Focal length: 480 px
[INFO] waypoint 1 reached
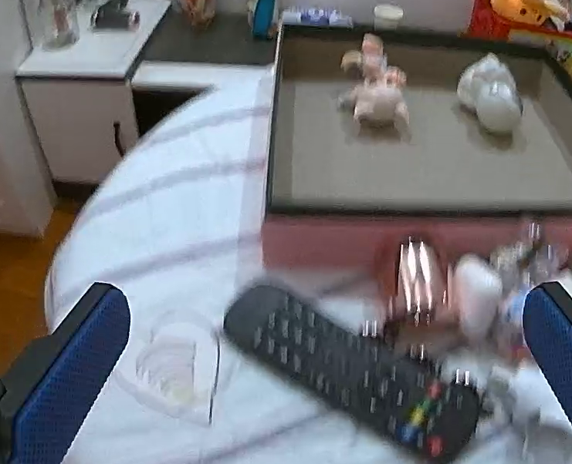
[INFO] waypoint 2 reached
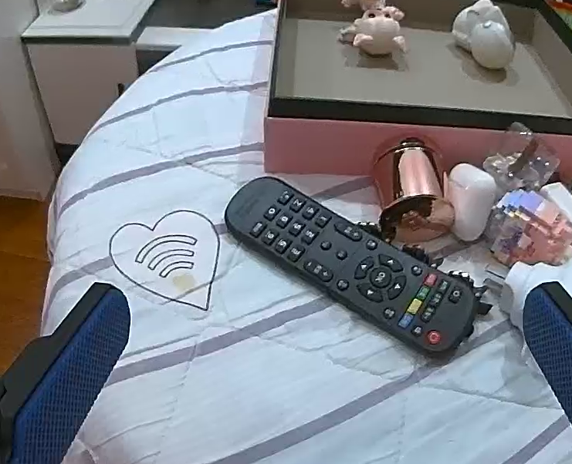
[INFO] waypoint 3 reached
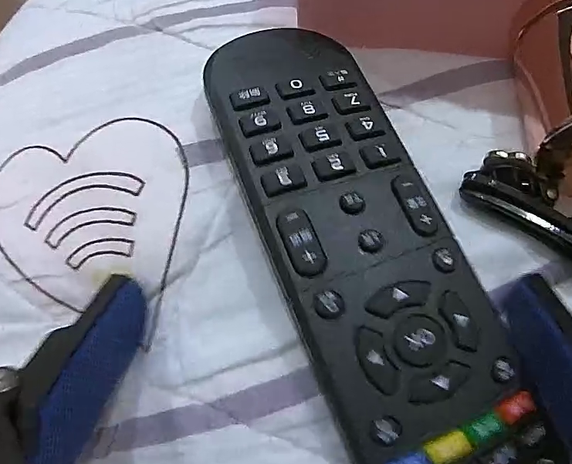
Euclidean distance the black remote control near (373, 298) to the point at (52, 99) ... 11.8 centimeters
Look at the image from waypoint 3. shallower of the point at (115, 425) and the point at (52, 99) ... the point at (115, 425)
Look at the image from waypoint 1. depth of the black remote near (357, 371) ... 24.6 centimeters
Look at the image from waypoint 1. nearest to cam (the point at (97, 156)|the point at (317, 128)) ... the point at (317, 128)
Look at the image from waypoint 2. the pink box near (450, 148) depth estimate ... 29.2 centimeters
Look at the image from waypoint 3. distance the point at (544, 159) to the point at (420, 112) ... 4.0 centimeters
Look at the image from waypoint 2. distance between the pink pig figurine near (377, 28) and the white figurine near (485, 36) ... 10.2 centimeters
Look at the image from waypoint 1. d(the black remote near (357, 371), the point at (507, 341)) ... 9.2 centimeters
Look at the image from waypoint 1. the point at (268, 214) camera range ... 27.2 centimeters
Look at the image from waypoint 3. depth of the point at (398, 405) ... 9.0 centimeters
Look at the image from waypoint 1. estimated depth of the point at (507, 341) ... 25.7 centimeters
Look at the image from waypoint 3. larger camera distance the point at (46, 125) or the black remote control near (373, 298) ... the point at (46, 125)
